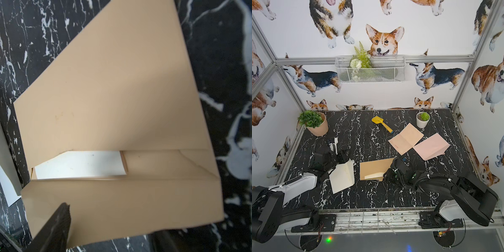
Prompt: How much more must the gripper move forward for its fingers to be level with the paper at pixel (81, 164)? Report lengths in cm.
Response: Roughly 4.2 cm.

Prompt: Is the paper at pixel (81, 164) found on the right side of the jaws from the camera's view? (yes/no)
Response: No.

